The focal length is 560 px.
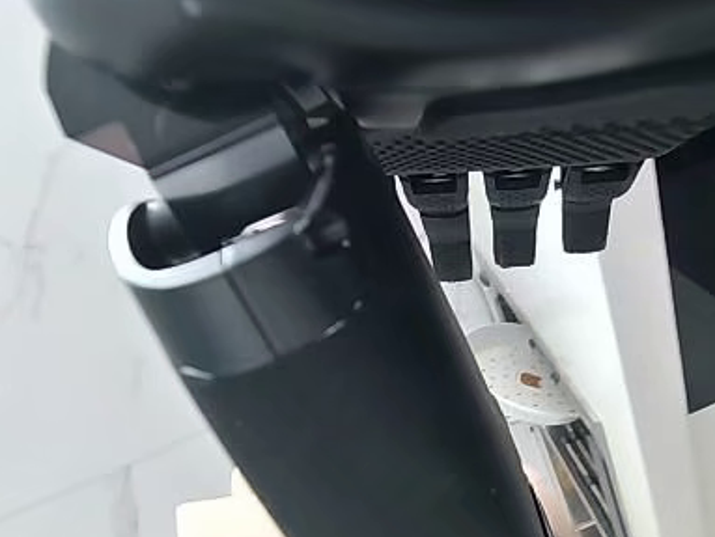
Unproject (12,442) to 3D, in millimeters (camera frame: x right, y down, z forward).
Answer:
(-354, 184, 632)

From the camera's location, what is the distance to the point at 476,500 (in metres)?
0.073

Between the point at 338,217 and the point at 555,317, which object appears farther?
the point at 555,317

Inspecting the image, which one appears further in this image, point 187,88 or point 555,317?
point 555,317

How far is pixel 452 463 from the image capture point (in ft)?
0.232

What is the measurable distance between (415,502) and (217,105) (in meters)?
0.052

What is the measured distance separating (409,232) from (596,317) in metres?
0.300

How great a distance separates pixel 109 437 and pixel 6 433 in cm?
9.4

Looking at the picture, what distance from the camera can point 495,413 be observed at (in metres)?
0.079

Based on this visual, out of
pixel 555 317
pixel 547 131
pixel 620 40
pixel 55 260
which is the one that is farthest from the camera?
pixel 55 260

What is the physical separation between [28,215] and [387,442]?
0.581 m

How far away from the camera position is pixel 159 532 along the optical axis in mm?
703

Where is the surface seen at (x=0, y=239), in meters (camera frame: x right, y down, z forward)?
(-0.317, -0.023, 0.566)

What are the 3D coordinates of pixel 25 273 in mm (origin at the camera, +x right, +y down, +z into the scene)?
(-304, 7, 578)

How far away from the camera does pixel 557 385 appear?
0.491 meters

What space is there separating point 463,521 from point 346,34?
0.201 feet

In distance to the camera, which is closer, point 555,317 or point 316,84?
point 316,84

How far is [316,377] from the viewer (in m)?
0.064

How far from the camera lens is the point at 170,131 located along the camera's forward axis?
0.062m

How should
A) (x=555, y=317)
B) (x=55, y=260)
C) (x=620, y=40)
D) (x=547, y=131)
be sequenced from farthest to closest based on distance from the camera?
(x=55, y=260) > (x=555, y=317) > (x=547, y=131) > (x=620, y=40)

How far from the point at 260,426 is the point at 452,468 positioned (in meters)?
0.025

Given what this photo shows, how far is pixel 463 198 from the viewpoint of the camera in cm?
13.7

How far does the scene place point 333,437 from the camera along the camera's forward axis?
6.7 cm
